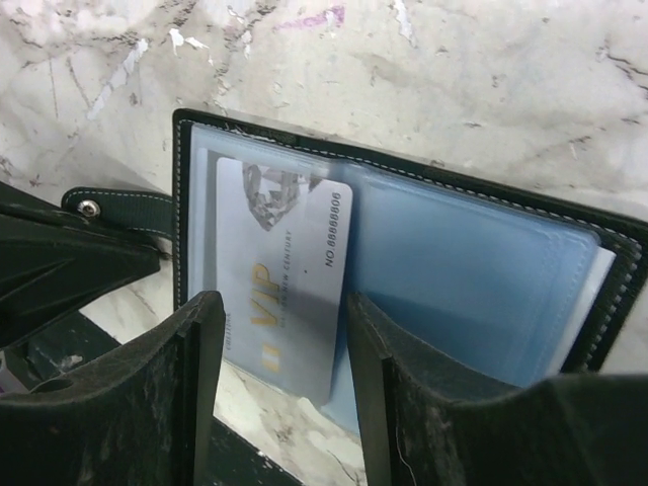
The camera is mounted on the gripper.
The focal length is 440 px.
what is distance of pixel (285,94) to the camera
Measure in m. 0.149 m
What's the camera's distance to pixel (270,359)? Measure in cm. 17.7 cm
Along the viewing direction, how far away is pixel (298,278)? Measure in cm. 15.8 cm
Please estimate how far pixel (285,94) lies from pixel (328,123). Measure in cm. 1.9 cm
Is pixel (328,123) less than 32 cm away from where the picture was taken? yes
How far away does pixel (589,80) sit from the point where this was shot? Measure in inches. 4.2 in
